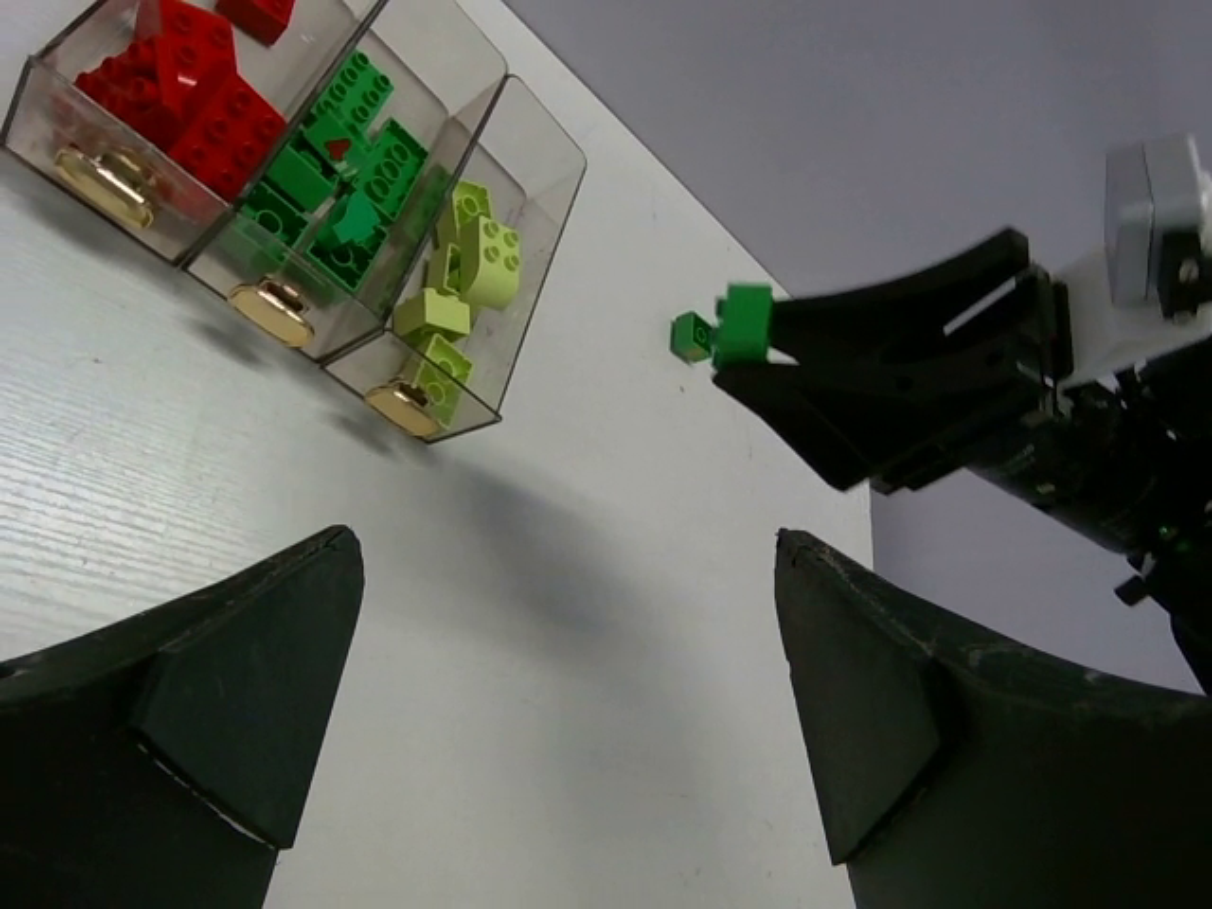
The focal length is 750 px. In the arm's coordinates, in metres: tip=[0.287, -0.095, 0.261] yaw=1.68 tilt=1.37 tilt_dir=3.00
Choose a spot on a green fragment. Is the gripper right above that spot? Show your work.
Green fragment: pixel (747, 311)
Spot straight below the gripper: (121, 644)
Offset right in the image ≈ 0.152 m
Offset up in the image ≈ 0.141 m
Image right, in the arm's axes = (cos(yaw), sin(yaw)) = (cos(1.68), sin(1.68)) = (-0.109, 0.994)
Image up, in the arm's axes = (-sin(yaw), cos(yaw)) = (-0.994, -0.109)
Move = offset right × image right + offset up × image up = 0.152 × (-0.109, 0.994) + 0.141 × (-0.994, -0.109) = (-0.157, 0.136) m
Goal = tip + move = (0.287, -0.095) + (-0.157, 0.136) = (0.130, 0.041) m
Distance to move = √((-0.157)² + 0.136²) = 0.208 m
Lined up (within 0.02 m)? 0.208 ≥ 0.02, so no
